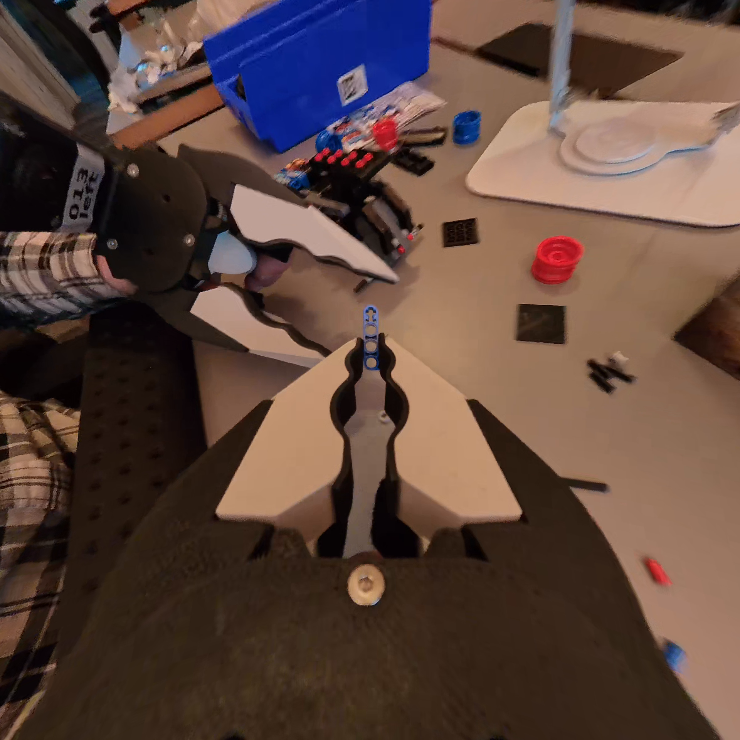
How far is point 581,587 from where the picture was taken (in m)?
0.05

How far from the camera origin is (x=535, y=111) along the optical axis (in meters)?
0.35

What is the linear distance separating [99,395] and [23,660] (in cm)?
17.2

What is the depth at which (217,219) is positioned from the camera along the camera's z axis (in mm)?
170

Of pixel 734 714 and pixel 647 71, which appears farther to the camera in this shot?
pixel 647 71

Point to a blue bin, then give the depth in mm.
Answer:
(317,67), 394 mm

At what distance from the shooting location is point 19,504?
0.635 ft

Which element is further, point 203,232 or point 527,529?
point 203,232

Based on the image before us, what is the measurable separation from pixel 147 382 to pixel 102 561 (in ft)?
0.43

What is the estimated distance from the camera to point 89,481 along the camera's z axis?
22.5cm

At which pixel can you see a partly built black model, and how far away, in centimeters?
[367, 199], 25.1 centimeters

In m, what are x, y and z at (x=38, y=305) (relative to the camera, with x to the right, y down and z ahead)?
(-0.297, -0.058, 0.278)

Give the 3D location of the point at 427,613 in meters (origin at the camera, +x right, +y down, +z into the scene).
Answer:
(0.009, 0.036, 0.046)

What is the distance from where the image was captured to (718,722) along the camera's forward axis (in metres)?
0.12

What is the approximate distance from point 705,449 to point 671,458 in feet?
0.06

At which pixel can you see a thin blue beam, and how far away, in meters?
(370, 327), 0.155 meters

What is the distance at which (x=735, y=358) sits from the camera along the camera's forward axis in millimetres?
174

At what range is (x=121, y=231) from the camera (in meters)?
0.17

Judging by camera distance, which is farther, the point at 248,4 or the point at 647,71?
the point at 248,4

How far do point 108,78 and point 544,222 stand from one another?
2.61 m
